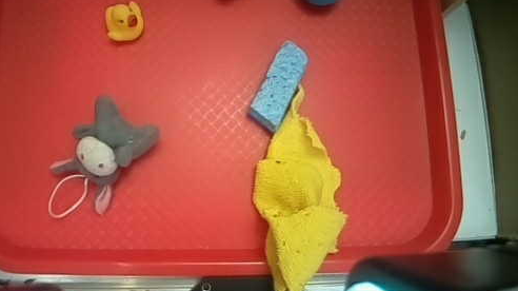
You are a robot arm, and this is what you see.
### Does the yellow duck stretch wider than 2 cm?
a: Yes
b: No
a

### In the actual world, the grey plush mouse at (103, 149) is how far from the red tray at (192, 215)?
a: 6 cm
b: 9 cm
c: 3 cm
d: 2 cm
b

